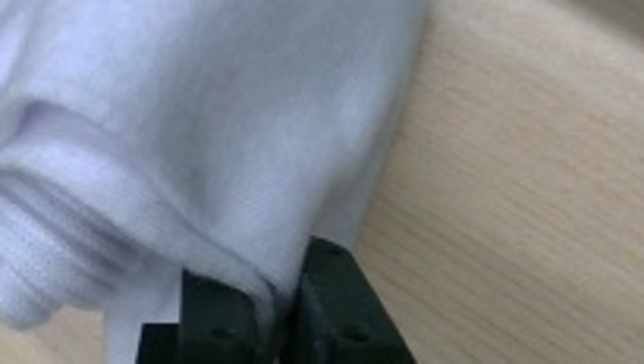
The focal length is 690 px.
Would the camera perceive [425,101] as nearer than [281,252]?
No

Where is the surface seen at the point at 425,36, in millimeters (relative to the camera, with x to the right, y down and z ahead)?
(18, -26, 132)

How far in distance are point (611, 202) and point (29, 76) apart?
0.10m

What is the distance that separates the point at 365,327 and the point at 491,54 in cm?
7.0

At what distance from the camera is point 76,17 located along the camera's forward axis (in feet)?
0.25

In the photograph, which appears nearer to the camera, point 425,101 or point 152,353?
point 152,353

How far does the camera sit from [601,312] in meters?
0.12

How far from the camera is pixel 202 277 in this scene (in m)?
0.09

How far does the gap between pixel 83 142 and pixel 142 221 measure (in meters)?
0.01

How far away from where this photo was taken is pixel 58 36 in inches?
2.98

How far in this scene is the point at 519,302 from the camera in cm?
12.5

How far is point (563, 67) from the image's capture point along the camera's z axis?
12.8 cm

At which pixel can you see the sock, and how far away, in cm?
[164, 61], 7.8 cm

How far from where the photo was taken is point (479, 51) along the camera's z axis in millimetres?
130

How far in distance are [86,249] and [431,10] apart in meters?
0.08

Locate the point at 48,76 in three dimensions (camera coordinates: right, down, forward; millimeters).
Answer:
(-30, -12, 74)

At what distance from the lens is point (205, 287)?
84 millimetres
